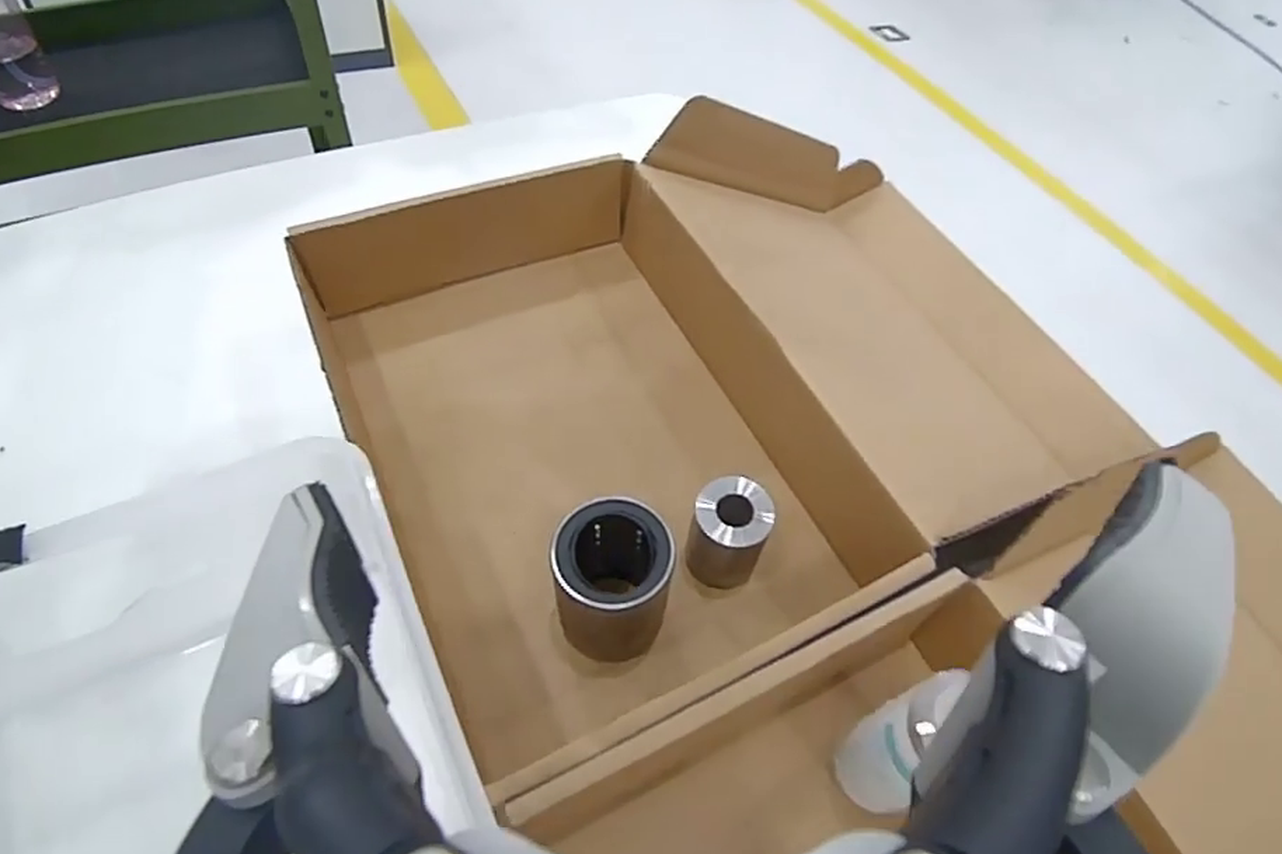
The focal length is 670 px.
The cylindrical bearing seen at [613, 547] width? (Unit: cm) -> Looks like 4.7 cm.
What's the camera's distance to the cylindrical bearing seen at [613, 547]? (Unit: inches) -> 11.8 in or so.
